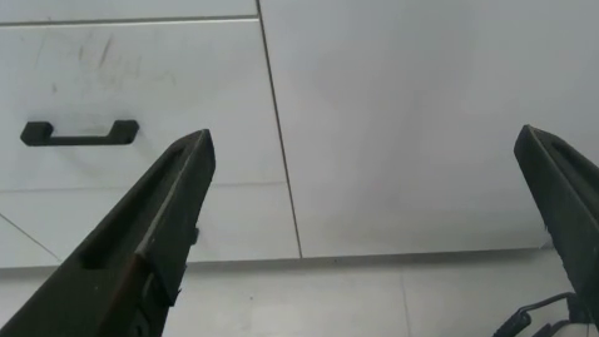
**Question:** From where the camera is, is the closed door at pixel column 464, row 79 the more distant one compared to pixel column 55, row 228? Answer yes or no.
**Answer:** no

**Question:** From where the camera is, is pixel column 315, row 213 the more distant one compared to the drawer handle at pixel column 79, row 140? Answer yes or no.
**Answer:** yes

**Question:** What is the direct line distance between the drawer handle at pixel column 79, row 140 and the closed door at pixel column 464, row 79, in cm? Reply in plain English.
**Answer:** The distance of the drawer handle at pixel column 79, row 140 from the closed door at pixel column 464, row 79 is about 35.8 cm.

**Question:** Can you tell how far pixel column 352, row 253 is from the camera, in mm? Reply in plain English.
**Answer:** Pixel column 352, row 253 has a depth from the camera of 654 mm.

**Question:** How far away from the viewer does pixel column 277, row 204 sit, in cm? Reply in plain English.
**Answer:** The estimated depth of pixel column 277, row 204 from the camera is 52.4 cm.

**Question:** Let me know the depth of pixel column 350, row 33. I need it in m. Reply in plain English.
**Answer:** The estimated depth of pixel column 350, row 33 from the camera is 0.315 m.

